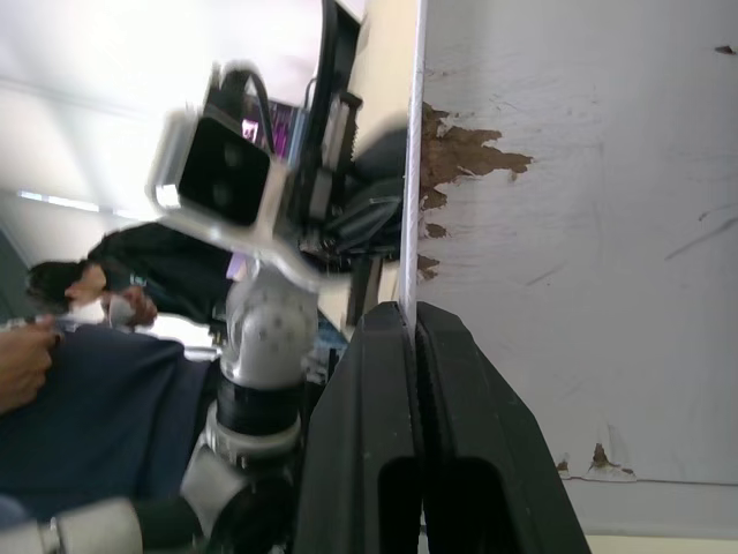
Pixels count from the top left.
Quick sanity check: the seated person @ (68,382) more than 50 centimeters out from the camera?
Yes
Quick sanity check: the point at (378,354) more than 4.2 centimeters out from the camera?
Yes
Quick sanity check: the point at (171,118) more than 11 centimeters out from the camera?
Yes
Quick sanity check: the point at (247,161) more than 36 centimeters out from the camera?
No
